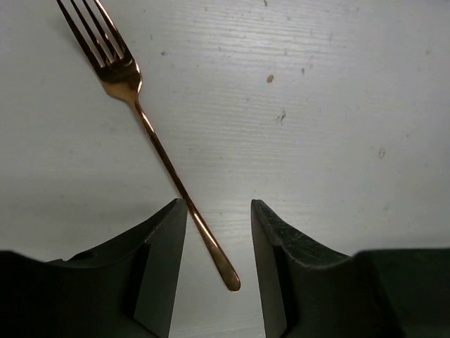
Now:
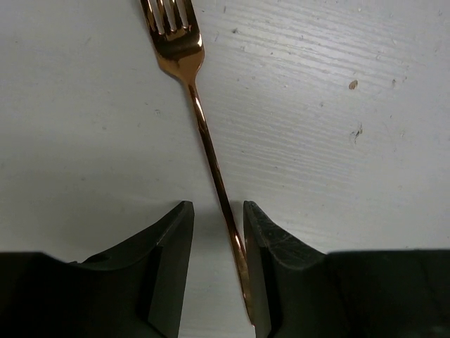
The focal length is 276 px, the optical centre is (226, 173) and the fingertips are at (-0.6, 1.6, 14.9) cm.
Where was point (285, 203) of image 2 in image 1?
[234, 185]
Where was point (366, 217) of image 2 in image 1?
[305, 184]
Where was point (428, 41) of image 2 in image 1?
[323, 33]
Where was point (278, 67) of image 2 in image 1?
[205, 76]
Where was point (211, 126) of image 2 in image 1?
[160, 133]
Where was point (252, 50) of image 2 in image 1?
[180, 66]
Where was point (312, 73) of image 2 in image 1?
[234, 75]
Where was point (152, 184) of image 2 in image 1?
[122, 190]
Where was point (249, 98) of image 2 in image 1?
[187, 105]
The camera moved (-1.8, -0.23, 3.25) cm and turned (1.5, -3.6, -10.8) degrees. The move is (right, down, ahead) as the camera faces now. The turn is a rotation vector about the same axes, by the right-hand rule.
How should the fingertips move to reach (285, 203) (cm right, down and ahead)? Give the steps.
Same point in image 1: (234, 185)
Lens distortion: small
Without the rotation = (234, 185) rotated by (-1.5, 3.6, 10.8) degrees = (248, 195)
Parallax in x = 248 - 285 = -37 px
Pixels from centre = 248 - 226 = 22 px
Depth = (focal length * move right - pixels from centre * move ahead) / parallax = (276 * (-1.8) - 22 * 3.25) / (-37) = (-496.8 - 71.5) / (-37) = -568.3 / (-37) = 15.4 cm
Right of the camera = (x - centre x) * depth / focal length = (285 - 226) * 15.4 / 276 = 3.3 cm
Down from the camera = (y - centre y) * depth / focal length = (203 - 173) * 15.4 / 276 = 1.7 cm
Offset = (right, down, depth) - fingertips = (3.3, 1.7, 15.4) - (-0.6, 1.6, 14.9) = (3.9, 0.1, 0.5) cm
Between the fingers? maybe
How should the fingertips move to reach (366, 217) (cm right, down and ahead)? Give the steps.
Same point in image 1: (305, 184)
Lens distortion: small
Without the rotation = (305, 184) rotated by (-1.5, 3.6, 10.8) degrees = (320, 208)
Parallax in x = 320 - 366 = -46 px
Pixels from centre = 320 - 226 = 94 px
Depth = (focal length * move right - pixels from centre * move ahead) / parallax = (276 * (-1.8) - 94 * 3.25) / (-46) = (-496.8 - 305.5) / (-46) = -802.3 / (-46) = 17.4 cm
Right of the camera = (x - centre x) * depth / focal length = (366 - 226) * 17.4 / 276 = 8.8 cm
Down from the camera = (y - centre y) * depth / focal length = (217 - 173) * 17.4 / 276 = 2.8 cm
Offset = (right, down, depth) - fingertips = (8.8, 2.8, 17.4) - (-0.6, 1.6, 14.9) = (9.4, 1.2, 2.5) cm
Between the fingers? no
